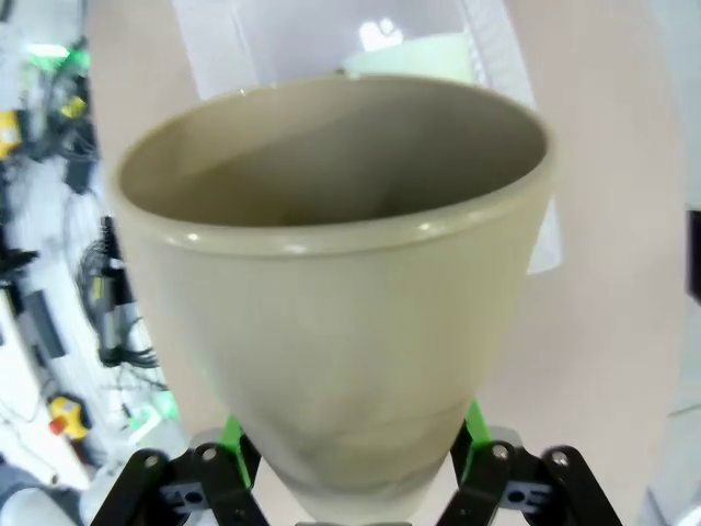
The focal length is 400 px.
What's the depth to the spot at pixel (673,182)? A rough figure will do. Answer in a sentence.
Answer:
Its depth is about 272 mm.
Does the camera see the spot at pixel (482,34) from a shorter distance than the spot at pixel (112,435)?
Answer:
Yep.
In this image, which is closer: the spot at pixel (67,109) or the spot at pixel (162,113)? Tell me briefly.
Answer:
Should be the spot at pixel (162,113).
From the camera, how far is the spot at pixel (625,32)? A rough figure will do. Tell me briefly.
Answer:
242 mm or so.
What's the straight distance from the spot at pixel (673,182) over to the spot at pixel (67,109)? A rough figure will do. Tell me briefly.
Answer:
Somewhere around 811 mm.
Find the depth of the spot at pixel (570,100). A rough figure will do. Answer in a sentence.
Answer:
The spot at pixel (570,100) sits about 275 mm away.
